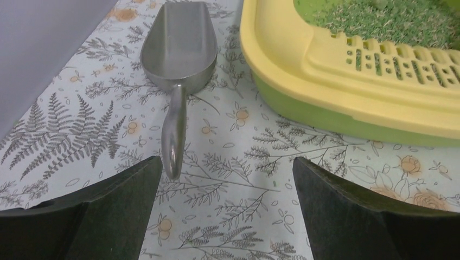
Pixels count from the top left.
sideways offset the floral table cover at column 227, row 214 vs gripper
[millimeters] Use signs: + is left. 1
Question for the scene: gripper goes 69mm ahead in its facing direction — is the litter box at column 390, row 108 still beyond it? No
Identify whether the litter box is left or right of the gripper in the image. right
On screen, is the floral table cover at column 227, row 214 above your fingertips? No
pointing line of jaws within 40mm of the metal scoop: No
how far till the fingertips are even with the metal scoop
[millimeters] 169
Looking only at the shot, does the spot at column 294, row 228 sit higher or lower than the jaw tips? Lower
